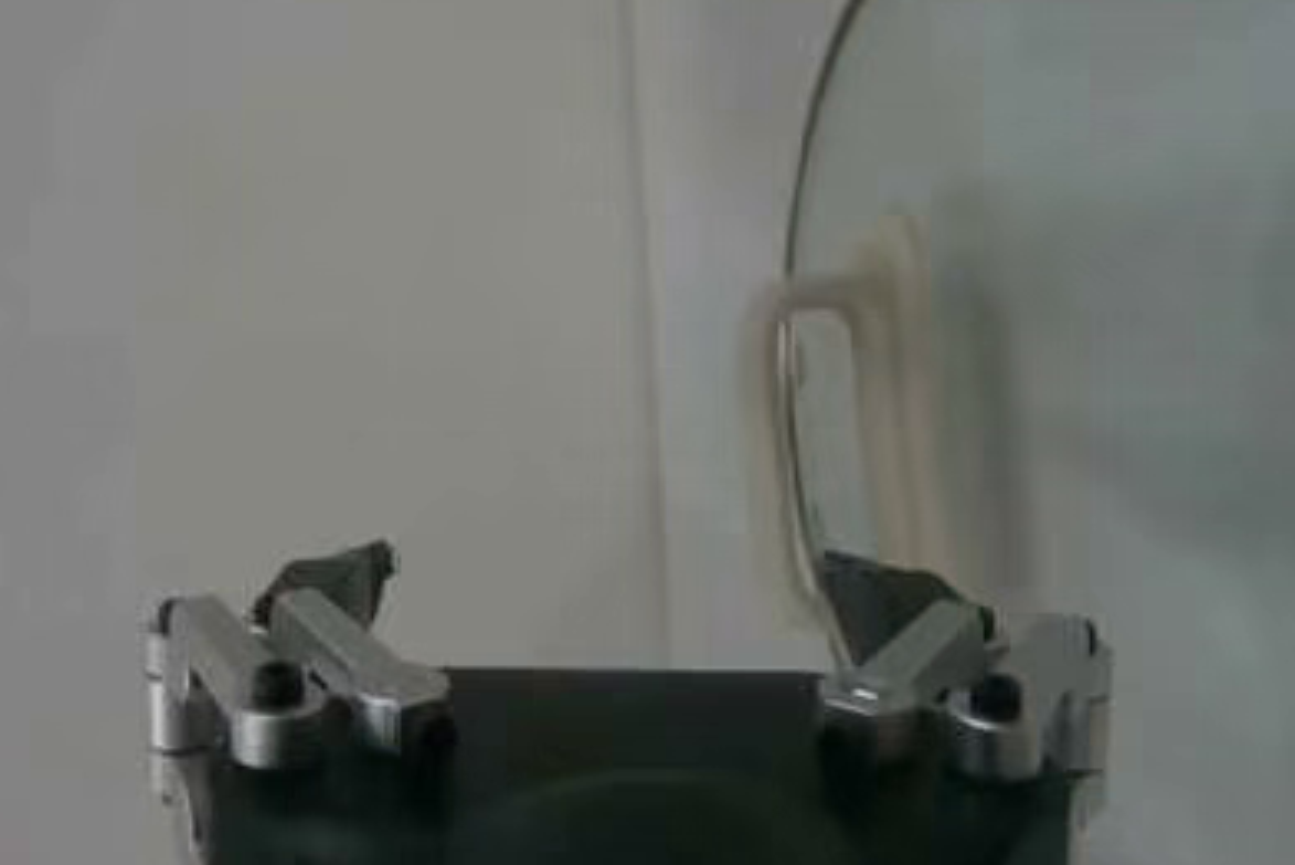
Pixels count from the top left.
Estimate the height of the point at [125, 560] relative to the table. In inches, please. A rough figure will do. 12
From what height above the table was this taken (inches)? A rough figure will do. 7
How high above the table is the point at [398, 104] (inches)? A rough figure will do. 5
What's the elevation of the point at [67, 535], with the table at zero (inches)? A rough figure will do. 14
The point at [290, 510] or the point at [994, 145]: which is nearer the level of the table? point at [994, 145]
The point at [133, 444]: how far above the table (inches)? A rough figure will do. 12
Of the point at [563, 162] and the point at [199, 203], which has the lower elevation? point at [563, 162]
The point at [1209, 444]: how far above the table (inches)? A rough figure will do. 0
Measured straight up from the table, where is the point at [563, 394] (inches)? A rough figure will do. 2
